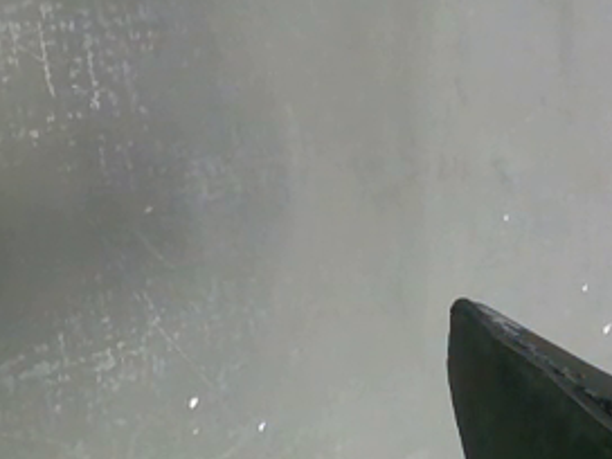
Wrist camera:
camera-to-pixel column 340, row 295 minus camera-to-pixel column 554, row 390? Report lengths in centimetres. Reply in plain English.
Relative to pixel column 554, row 390, pixel column 340, row 295 is further back by 10.0cm.
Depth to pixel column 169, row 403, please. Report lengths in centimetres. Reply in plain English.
Relative to the camera, pixel column 169, row 403 sits at a depth of 18.6cm.
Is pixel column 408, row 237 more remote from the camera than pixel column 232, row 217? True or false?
True.
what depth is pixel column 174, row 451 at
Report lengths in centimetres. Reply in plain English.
The distance between the camera and pixel column 174, row 451 comes out to 18.9cm.
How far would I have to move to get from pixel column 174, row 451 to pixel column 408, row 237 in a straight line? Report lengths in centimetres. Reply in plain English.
From pixel column 174, row 451 to pixel column 408, row 237 it is 7.7cm.
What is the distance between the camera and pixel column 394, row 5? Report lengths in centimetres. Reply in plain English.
As far as I can tell, pixel column 394, row 5 is 20.0cm from the camera.
